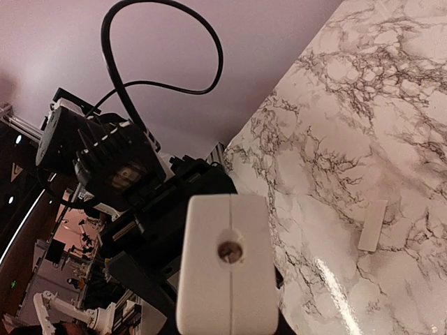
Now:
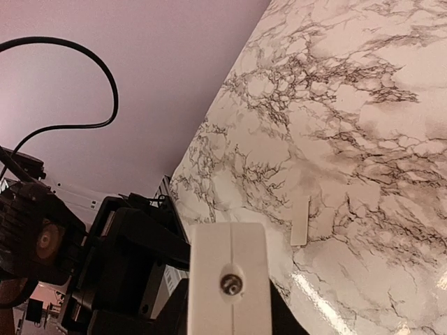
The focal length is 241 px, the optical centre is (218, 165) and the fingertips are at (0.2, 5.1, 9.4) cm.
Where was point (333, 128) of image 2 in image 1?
[422, 134]
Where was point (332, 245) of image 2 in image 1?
[401, 258]
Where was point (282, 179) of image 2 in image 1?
[359, 176]
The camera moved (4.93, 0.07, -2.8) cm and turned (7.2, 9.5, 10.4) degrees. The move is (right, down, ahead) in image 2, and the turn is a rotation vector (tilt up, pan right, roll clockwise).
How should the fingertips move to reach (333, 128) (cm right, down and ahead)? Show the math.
Same point in image 1: (422, 134)
Lens distortion: too large to triangulate
Estimated depth ≈ 28.5 cm
Right of the camera ≈ 14.9 cm
Down from the camera ≈ -4.9 cm
Offset = (right, down, depth) - fingertips = (14.9, -4.9, 28.5) - (0.2, 5.1, 9.4) = (14.7, -10.0, 19.1) cm
Between the fingers? no
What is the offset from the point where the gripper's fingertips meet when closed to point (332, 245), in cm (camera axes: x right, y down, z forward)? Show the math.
Same point in image 1: (401, 258)
Lens distortion: too large to triangulate
Estimated depth ≈ 22.9 cm
Right of the camera ≈ 12.2 cm
Down from the camera ≈ 8.5 cm
Offset = (right, down, depth) - fingertips = (12.2, 8.5, 22.9) - (0.2, 5.1, 9.4) = (12.0, 3.4, 13.5) cm
Between the fingers? no
